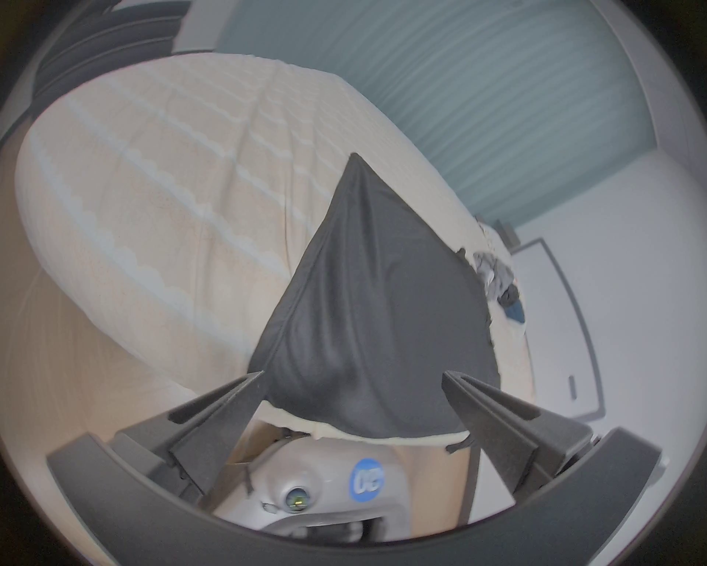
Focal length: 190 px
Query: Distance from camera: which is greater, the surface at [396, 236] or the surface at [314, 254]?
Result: the surface at [396, 236]
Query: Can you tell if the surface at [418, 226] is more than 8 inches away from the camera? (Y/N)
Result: Y
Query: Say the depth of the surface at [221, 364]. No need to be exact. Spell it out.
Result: five inches
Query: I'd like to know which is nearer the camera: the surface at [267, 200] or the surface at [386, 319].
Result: the surface at [267, 200]
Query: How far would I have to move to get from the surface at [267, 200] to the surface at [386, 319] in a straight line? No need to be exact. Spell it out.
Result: eight inches
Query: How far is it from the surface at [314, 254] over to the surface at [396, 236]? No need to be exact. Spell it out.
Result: seven inches
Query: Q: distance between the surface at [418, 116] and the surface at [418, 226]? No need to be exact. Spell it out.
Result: fifty-eight inches
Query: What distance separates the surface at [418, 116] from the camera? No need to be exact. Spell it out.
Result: forty-five inches
